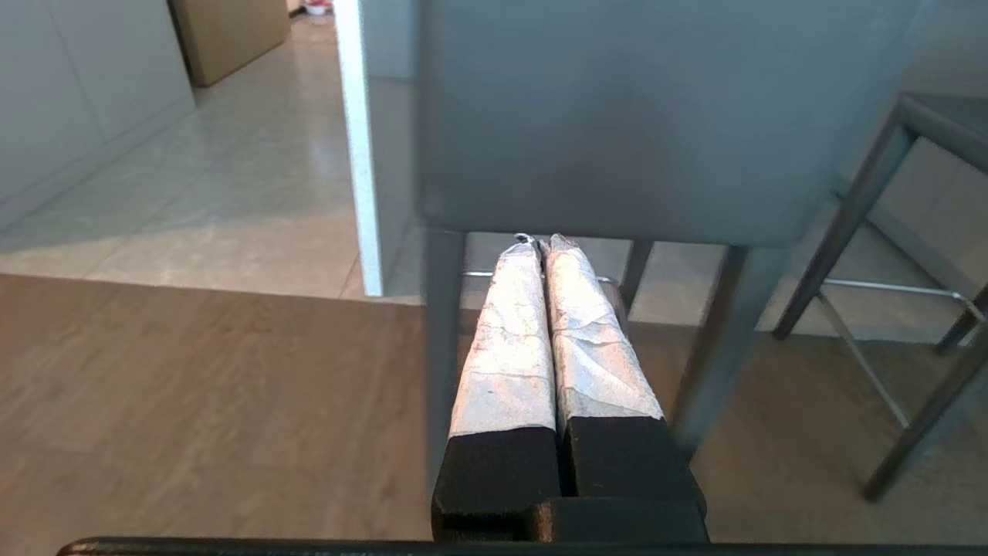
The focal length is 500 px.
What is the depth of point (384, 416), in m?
0.922
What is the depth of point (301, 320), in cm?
109.3
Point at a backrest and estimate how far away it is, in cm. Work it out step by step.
Pixel: (633, 118)
Edges: (418, 123), (854, 123)
Size in the image = 854 − 418 = 436 px
True size ≈ 35.0 cm
Depth = focal length × true size / size in the image = 500 × 35.0 / 436 = 40.1 cm
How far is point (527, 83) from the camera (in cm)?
38.1
